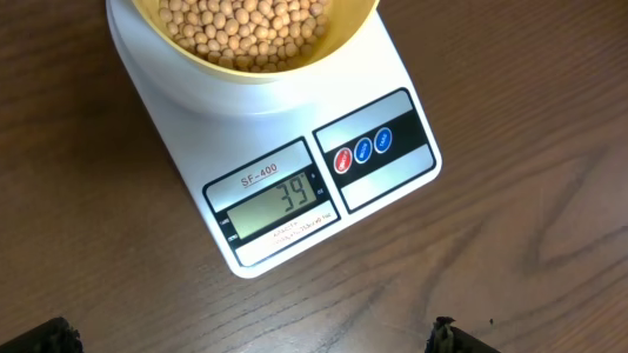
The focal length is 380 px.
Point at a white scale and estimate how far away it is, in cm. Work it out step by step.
Pixel: (306, 148)
Endpoints: (167, 145), (387, 35)
Size in pixels = √((387 − 167)² + (145 − 35)²) = 246 px
Actual size ≈ 15.0 cm
Distance = focal length × actual size ÷ size in pixels = 380 × 15.0 ÷ 246 = 23.2 cm
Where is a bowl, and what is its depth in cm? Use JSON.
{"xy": [342, 21], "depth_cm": 18.6}
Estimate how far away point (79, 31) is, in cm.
23.1
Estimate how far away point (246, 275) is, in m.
0.225
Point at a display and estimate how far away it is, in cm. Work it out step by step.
Pixel: (291, 194)
Endpoints: (232, 225), (310, 185)
Size in pixels = √((310 − 232)² + (225 − 185)²) = 88 px
Actual size ≈ 5.2 cm
Distance = focal length × actual size ÷ size in pixels = 380 × 5.2 ÷ 88 = 22.5 cm
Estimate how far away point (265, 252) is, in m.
0.226
